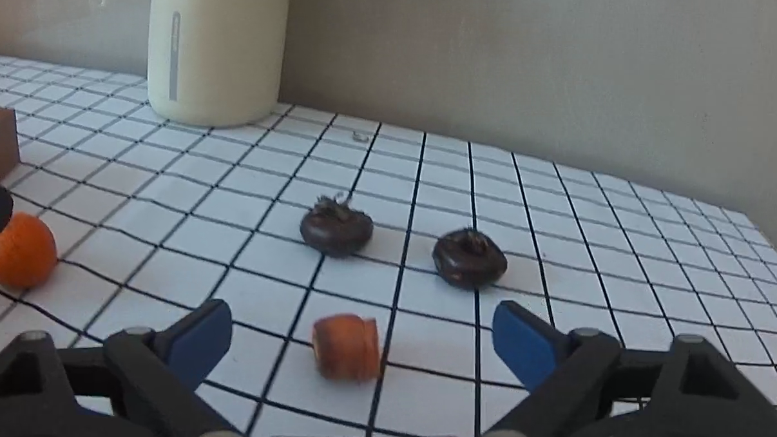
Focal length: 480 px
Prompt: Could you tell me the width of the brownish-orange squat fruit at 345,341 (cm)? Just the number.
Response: 2.8

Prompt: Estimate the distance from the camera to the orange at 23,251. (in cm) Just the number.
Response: 19.7

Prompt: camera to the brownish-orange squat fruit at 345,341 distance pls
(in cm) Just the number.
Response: 19.6

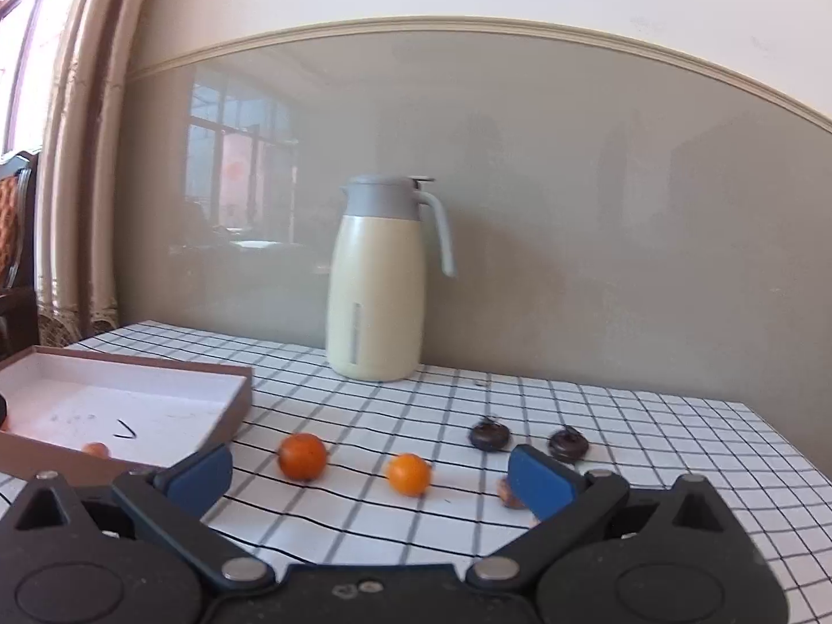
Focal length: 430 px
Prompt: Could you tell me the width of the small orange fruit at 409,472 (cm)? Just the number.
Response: 3.5

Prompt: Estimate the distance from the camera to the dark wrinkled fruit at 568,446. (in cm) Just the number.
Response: 38.0

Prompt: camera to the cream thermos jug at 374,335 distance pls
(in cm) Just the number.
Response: 55.3

